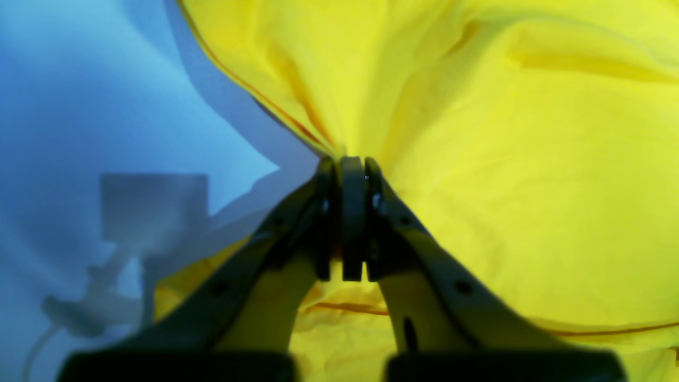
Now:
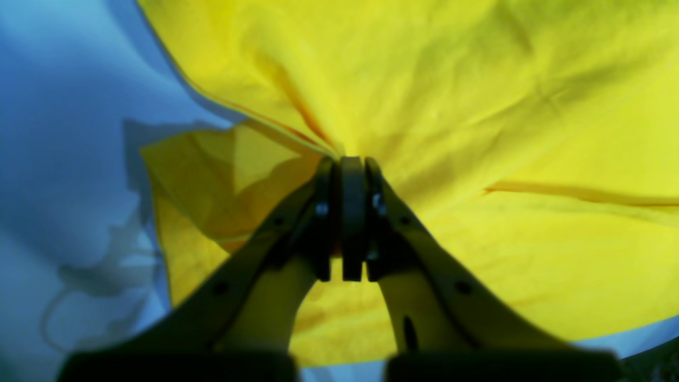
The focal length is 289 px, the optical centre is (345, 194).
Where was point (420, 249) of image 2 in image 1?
on the gripper
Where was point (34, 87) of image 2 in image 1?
[64, 235]
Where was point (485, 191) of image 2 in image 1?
hidden
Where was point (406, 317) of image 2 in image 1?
on the gripper
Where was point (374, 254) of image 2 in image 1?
on the gripper
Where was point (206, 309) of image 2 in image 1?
on the gripper
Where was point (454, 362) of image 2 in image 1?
on the gripper
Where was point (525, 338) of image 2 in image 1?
on the gripper
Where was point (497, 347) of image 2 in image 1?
on the gripper
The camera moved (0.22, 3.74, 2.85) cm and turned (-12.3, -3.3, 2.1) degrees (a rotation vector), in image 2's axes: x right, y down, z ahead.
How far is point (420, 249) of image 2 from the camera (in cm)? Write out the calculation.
Same point in image 1: it moves with the camera, so can't triangulate
Depth by eye ≈ 7.6 cm
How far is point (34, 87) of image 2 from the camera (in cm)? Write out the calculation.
Same point in image 1: (64, 235)
Lens distortion: too large to triangulate
Depth by eye ≈ 11.3 cm
